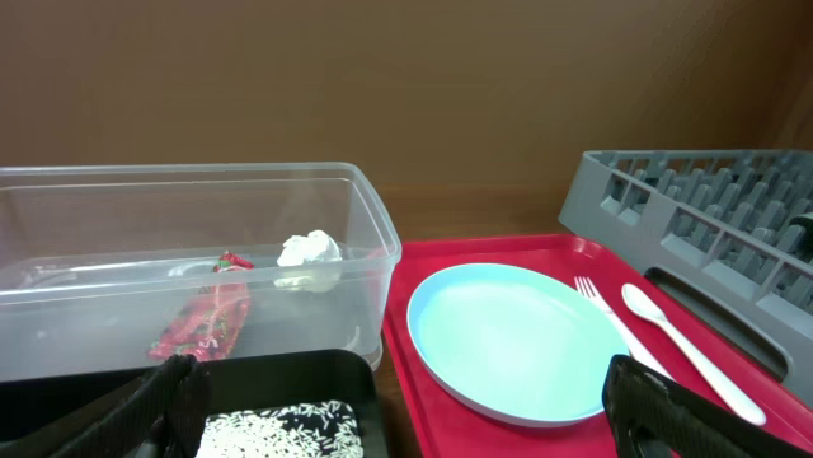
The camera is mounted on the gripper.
Input: Is the gap between the fingertips and the red wrapper at pixel (203,323) smaller than 30cm?
Output: yes
